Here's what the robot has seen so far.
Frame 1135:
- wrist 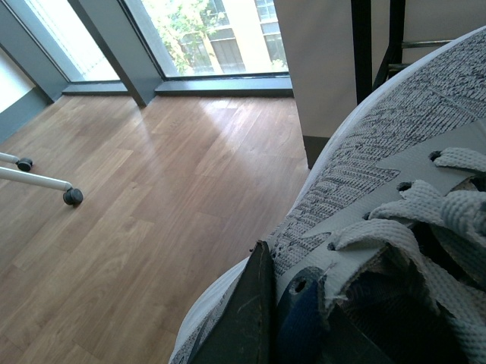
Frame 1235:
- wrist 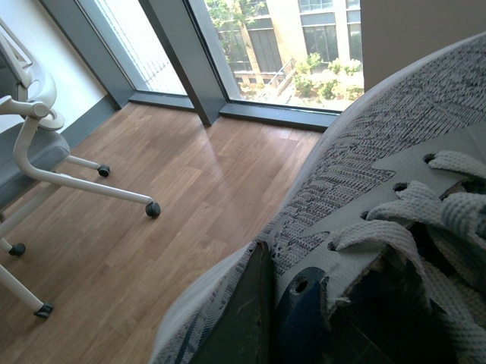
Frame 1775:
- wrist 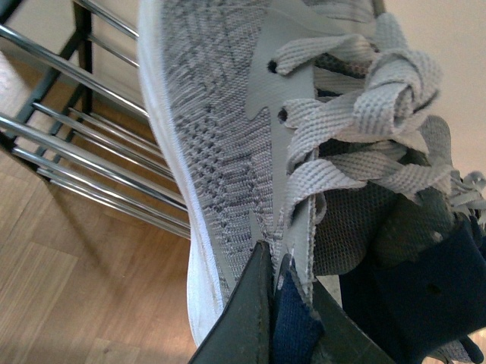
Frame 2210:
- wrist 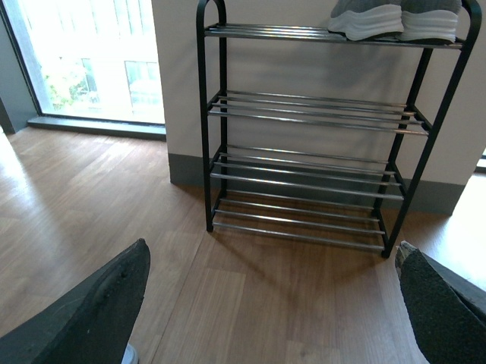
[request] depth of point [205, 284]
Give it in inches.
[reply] 28.0
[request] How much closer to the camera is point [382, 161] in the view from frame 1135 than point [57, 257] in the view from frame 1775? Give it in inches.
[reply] 20.9
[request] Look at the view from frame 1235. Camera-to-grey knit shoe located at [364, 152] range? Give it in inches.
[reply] 4.1
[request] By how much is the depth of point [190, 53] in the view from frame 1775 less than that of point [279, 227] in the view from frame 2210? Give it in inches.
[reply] 30.0
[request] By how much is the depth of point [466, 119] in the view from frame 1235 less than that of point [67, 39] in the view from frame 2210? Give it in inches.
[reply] 53.2
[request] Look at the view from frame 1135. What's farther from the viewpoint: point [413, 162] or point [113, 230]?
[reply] point [113, 230]
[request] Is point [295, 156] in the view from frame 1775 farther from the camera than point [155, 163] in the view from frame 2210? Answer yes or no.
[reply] no
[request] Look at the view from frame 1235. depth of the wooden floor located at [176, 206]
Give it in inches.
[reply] 47.2
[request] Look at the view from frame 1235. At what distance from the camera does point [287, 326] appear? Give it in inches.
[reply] 2.6
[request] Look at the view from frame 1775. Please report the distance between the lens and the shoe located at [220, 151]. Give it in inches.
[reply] 4.3
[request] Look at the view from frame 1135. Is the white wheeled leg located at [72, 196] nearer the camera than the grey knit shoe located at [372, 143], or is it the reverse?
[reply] grey knit shoe
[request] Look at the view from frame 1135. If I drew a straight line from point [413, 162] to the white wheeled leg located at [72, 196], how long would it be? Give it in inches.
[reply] 49.1
